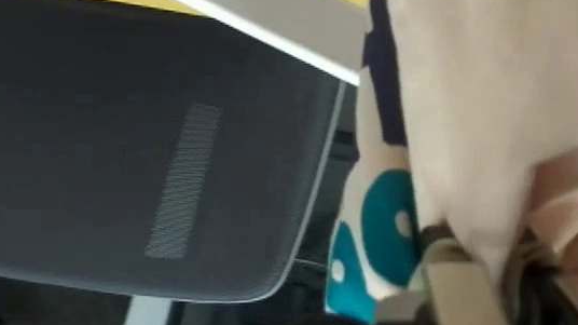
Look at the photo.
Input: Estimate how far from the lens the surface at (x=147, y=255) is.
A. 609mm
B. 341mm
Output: A
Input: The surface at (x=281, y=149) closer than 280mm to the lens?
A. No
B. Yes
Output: A
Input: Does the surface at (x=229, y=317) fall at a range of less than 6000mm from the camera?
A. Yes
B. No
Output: A
